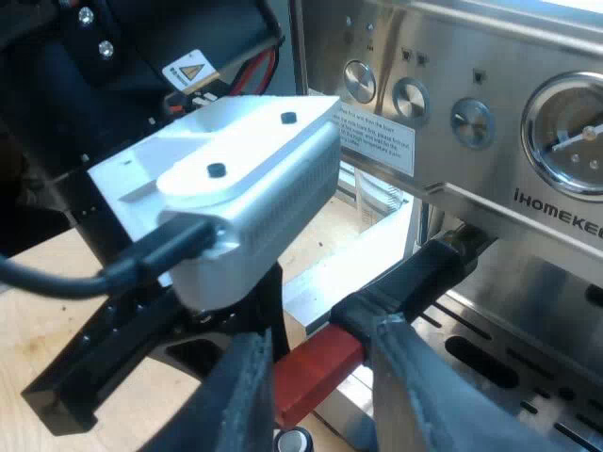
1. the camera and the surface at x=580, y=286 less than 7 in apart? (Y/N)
N
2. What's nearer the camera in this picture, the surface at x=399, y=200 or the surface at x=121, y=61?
surface at x=121, y=61
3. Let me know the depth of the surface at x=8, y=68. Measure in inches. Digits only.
7.6
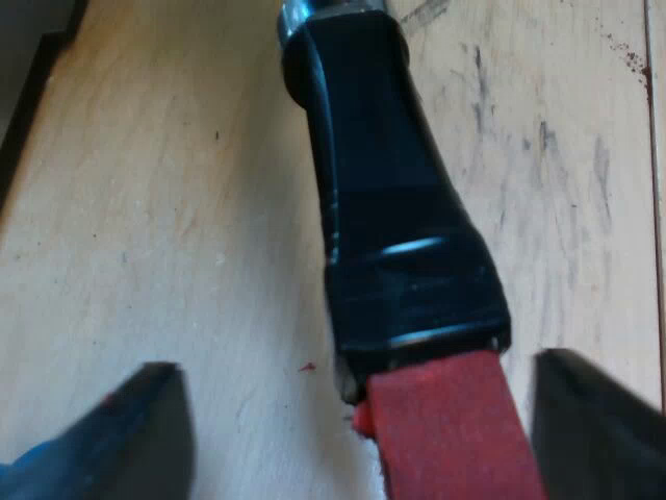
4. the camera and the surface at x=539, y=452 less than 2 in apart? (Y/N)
N
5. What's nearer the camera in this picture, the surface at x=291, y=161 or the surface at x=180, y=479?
surface at x=180, y=479
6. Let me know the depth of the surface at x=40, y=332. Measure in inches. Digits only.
8.9
